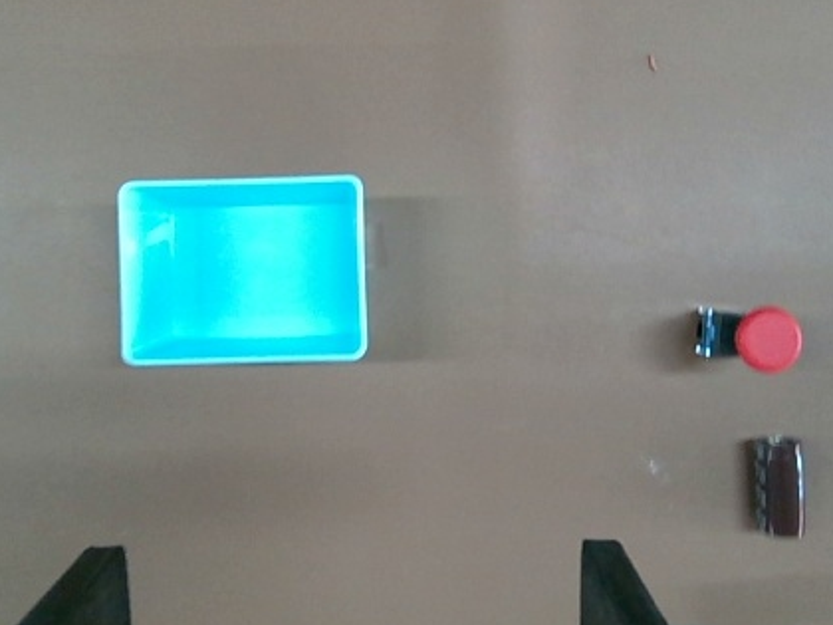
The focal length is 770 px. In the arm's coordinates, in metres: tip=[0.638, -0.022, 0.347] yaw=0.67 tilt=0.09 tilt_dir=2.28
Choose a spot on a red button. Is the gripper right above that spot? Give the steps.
Red button: at (768, 332)
Where the gripper would land: (395, 364)
Error right in the image: about 0.219 m
Error up in the image: about 0.023 m
Image right, in the arm's axes = (cos(yaw), sin(yaw)) = (cos(0.67), sin(0.67)) = (0.784, 0.621)
Image up, in the arm's axes = (-sin(yaw), cos(yaw)) = (-0.621, 0.784)
Move = error right * image right + error up * image up = 0.219 * (0.784, 0.621) + 0.023 * (-0.621, 0.784) = (0.157, 0.154) m
New position = tip + move = (0.638, -0.022) + (0.157, 0.154) = (0.795, 0.132) m
Length of the move = sqrt(0.157^2 + 0.154^2) = 0.220 m
Lined up (within 0.02 m)? 0.220 >= 0.02, so no
